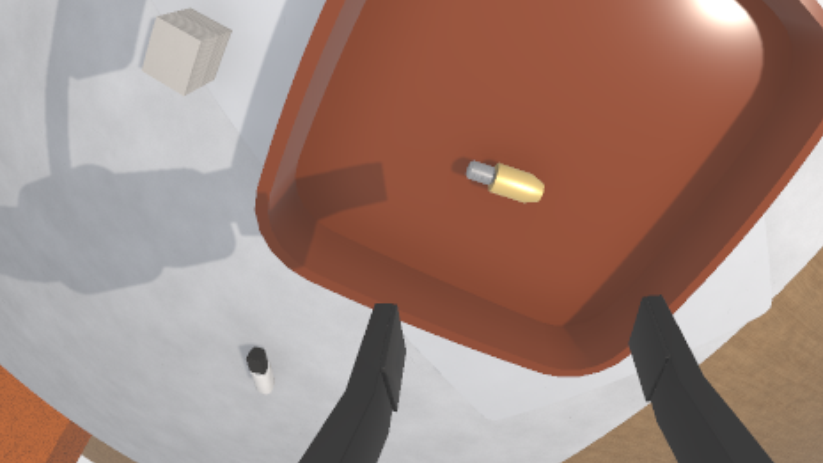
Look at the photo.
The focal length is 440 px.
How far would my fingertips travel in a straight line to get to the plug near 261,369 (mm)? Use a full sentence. The distance from the fingertips to the plug near 261,369 is 278 mm.
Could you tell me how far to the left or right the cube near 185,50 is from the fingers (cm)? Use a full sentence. The side-to-side move that centers the gripper on the cube near 185,50 is 15.2 cm to the left.
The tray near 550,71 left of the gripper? no
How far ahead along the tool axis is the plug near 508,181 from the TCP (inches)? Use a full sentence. Looking down the gripper's axis, the fingertips are behind the plug near 508,181 by 4.3 in.
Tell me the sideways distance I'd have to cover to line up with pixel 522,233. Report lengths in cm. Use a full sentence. Measured sideways from the fingers, the position of pixel 522,233 is 1.4 cm to the right.
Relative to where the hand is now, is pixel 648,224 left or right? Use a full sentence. Measured against the claw, pixel 648,224 lies right.
